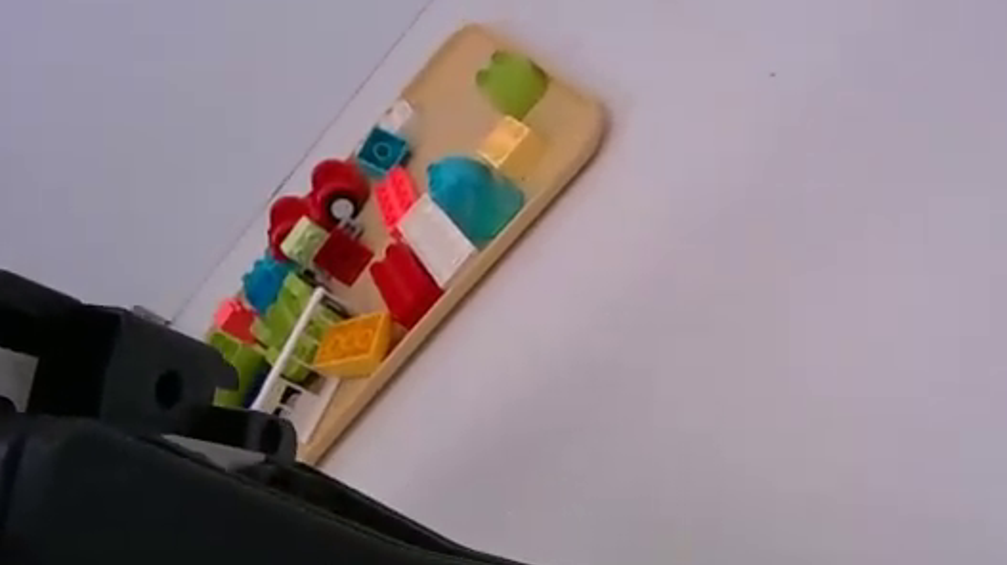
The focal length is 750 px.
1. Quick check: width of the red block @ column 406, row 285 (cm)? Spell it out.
Three centimetres
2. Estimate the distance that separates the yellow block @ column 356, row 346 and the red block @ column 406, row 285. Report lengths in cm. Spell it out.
Five centimetres
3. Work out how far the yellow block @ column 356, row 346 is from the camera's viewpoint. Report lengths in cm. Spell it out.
Forty-seven centimetres
